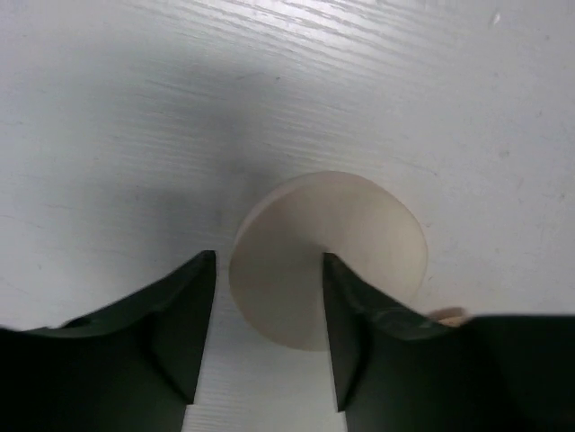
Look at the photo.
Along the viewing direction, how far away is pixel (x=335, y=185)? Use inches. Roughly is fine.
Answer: 6
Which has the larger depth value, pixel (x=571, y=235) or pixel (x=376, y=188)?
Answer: pixel (x=571, y=235)
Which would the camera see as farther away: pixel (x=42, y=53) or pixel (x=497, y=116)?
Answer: pixel (x=497, y=116)
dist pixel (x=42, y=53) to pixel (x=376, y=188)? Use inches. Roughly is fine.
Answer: 5
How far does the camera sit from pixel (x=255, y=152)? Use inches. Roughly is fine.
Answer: 6
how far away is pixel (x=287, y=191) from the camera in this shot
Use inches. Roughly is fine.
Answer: 6
